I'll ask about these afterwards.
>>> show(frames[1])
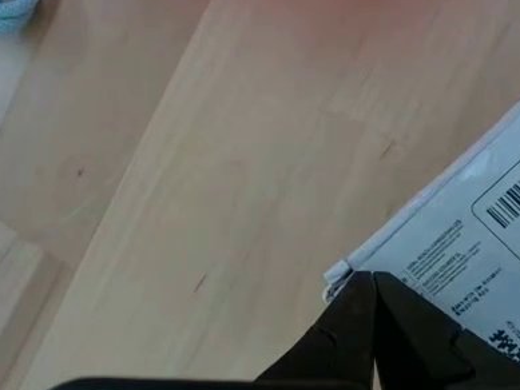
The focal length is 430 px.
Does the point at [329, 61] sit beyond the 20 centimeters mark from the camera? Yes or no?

No

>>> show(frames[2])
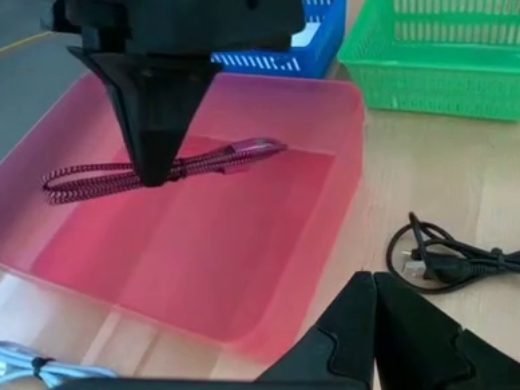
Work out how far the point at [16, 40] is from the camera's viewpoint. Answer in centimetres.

Approx. 288.0 centimeters

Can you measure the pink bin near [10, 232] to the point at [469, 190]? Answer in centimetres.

Approx. 34.7 centimeters

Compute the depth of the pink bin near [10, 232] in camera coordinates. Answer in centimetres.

Approx. 36.1 centimeters

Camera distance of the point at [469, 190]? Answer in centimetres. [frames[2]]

Approx. 28.6 centimeters

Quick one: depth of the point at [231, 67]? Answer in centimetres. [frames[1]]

Approx. 12.1 centimeters

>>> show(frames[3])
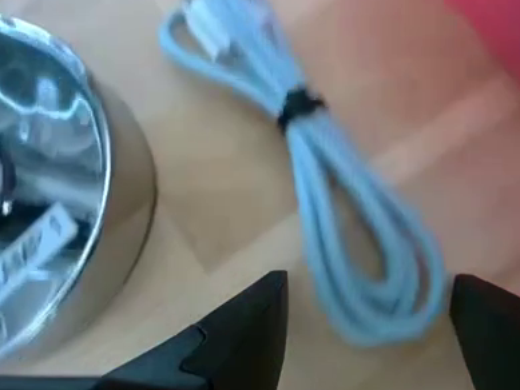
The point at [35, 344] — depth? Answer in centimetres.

Approx. 11.1 centimeters

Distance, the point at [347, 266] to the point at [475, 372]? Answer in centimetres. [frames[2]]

Approx. 23.0 centimeters

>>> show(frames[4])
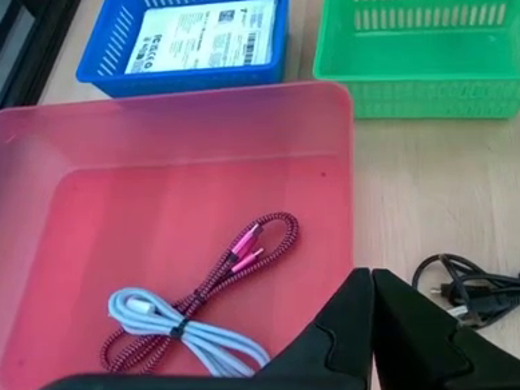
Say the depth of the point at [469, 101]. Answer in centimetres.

Approx. 27.5 centimeters

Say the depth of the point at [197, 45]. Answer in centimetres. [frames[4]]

Approx. 36.2 centimeters

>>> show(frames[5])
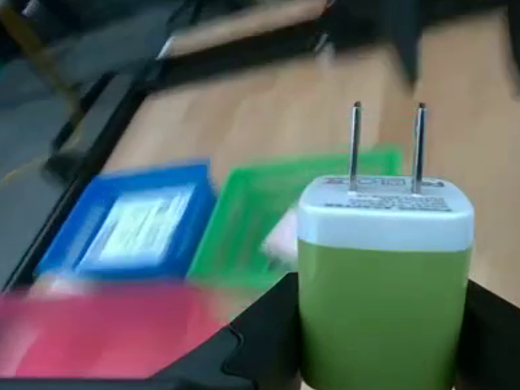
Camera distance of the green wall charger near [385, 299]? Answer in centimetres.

Approx. 7.5 centimeters

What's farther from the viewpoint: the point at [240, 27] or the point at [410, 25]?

The point at [240, 27]

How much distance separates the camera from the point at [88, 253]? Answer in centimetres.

Approx. 45.0 centimeters

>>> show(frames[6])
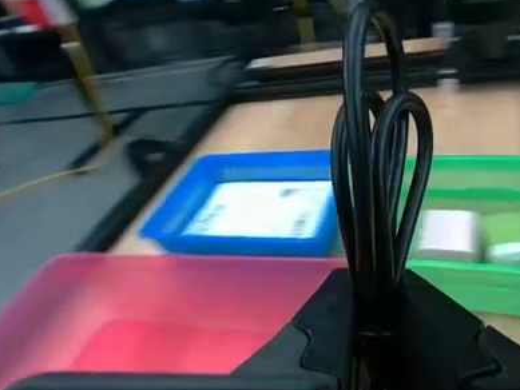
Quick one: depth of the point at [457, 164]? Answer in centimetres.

Approx. 31.0 centimeters

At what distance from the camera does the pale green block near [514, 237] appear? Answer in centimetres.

Approx. 26.1 centimeters

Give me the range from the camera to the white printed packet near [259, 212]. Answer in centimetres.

Approx. 37.2 centimeters

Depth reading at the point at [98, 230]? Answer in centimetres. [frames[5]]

Approx. 47.3 centimeters

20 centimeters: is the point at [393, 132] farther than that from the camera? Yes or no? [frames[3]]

No

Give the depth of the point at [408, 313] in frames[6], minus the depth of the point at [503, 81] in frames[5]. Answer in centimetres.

-31.0 centimeters

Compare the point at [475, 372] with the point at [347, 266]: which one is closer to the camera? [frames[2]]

The point at [475, 372]

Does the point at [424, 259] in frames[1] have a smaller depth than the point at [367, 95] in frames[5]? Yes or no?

Yes

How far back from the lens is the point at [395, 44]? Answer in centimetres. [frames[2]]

Approx. 39.9 centimeters

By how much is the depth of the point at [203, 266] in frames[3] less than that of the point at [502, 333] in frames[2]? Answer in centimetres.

10.6 centimeters

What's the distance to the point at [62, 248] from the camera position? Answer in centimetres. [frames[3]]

Approx. 10.9 centimeters

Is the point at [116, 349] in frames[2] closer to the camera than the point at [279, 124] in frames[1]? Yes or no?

No

